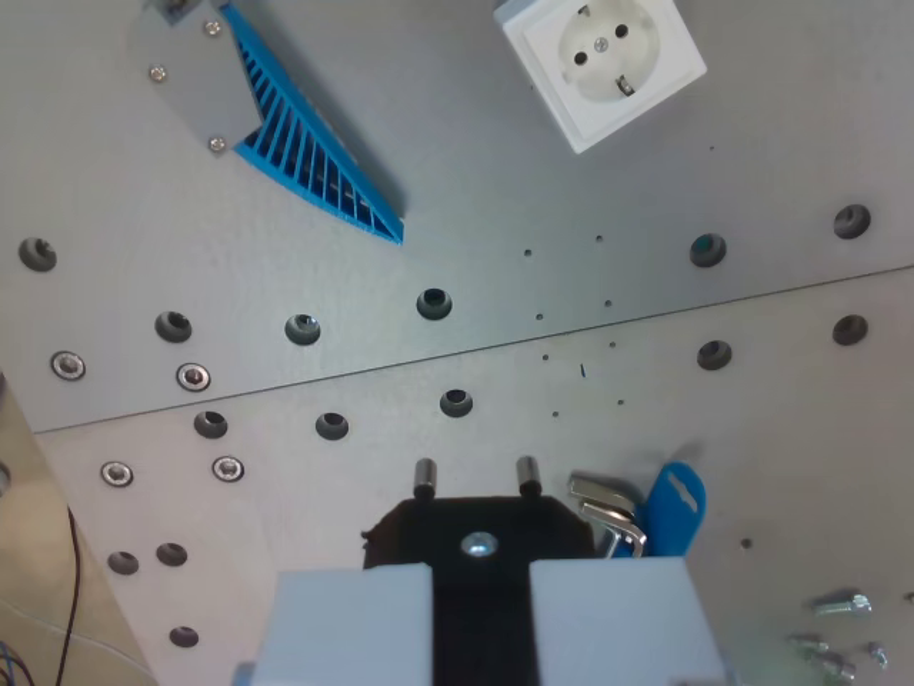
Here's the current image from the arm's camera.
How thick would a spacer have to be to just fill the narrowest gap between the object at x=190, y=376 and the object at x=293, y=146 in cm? 12.5
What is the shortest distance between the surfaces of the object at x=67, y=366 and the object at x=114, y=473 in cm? 5.4
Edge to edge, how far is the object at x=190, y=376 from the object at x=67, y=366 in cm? 4.7
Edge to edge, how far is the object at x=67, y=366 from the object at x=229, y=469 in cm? 8.4
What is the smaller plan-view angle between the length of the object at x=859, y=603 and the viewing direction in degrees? 80
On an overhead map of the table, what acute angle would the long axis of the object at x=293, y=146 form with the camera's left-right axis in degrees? 54
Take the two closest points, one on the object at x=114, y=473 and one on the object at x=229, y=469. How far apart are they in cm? 4.6
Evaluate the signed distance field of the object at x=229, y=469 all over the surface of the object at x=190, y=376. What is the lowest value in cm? 4.4
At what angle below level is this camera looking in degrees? 63
